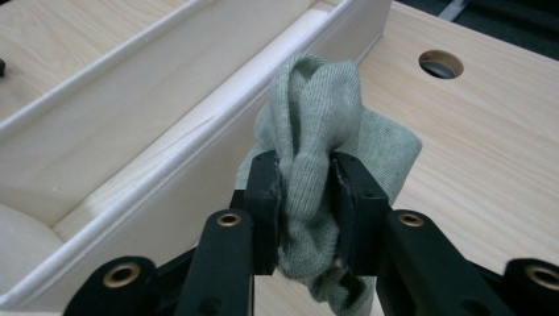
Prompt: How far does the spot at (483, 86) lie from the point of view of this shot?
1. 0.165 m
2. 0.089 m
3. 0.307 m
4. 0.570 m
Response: 3

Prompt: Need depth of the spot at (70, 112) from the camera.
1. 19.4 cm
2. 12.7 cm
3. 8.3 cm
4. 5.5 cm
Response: 1

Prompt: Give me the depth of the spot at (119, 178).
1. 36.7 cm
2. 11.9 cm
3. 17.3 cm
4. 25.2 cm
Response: 4

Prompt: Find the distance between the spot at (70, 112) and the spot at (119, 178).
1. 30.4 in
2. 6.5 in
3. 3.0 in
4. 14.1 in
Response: 3

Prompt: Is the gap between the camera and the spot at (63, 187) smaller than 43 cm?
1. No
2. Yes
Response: 2

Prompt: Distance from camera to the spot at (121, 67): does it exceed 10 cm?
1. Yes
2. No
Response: 1

